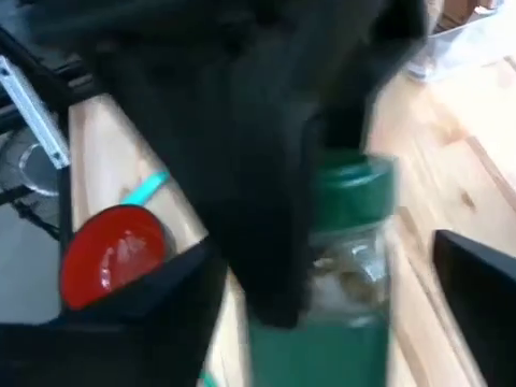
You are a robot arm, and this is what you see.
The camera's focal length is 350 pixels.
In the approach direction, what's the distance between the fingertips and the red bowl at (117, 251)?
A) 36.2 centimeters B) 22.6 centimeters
B)
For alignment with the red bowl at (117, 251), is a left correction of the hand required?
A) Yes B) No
A)
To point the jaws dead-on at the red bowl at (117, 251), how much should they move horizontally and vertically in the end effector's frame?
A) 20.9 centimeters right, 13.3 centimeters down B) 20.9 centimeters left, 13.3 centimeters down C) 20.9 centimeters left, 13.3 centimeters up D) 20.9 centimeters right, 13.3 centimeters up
B)
